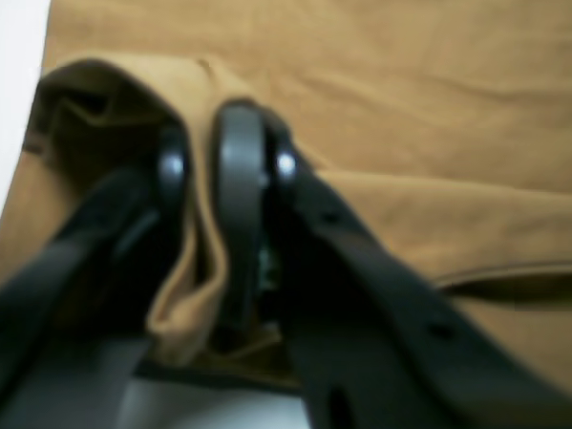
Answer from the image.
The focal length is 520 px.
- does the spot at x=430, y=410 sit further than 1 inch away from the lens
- Yes
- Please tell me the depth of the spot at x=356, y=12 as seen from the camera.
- Roughly 9 inches
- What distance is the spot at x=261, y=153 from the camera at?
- Roughly 4 inches
